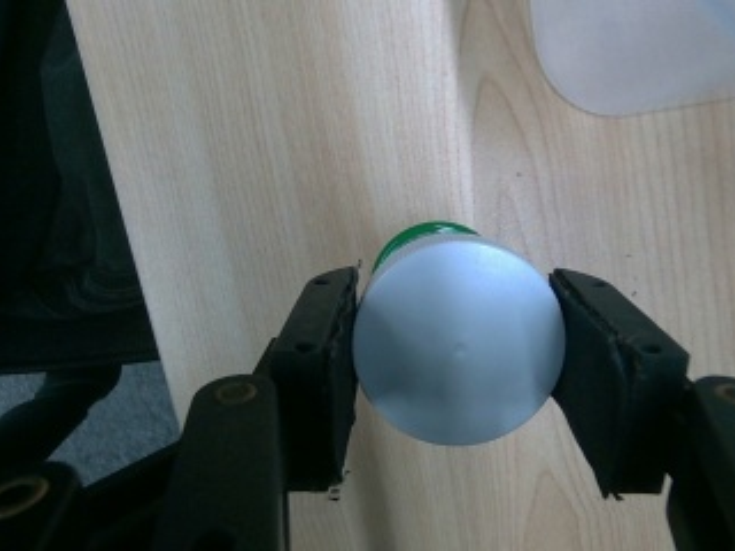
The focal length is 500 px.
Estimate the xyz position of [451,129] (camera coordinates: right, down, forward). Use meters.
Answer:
(0.029, -0.051, 0.172)

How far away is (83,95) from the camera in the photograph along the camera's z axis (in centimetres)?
25.3

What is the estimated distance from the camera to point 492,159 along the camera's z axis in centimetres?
17.2

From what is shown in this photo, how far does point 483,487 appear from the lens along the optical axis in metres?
0.19

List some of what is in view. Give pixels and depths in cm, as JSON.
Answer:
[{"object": "small white-capped green bottle", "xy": [458, 340], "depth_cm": 8.8}]

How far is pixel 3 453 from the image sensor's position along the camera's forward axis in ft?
1.22

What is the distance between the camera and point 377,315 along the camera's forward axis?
8.9 centimetres

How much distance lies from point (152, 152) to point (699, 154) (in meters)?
0.19

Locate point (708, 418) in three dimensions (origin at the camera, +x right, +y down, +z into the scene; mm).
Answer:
(44, 18, 60)

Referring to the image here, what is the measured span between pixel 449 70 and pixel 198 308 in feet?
0.40

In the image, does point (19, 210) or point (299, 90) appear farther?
point (19, 210)

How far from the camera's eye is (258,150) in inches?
6.99

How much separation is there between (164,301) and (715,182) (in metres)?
0.20

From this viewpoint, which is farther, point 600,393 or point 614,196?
point 614,196

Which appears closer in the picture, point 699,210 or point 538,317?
point 538,317

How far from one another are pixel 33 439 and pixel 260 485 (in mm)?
419

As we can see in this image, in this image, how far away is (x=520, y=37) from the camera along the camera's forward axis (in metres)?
0.17

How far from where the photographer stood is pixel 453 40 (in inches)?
6.59
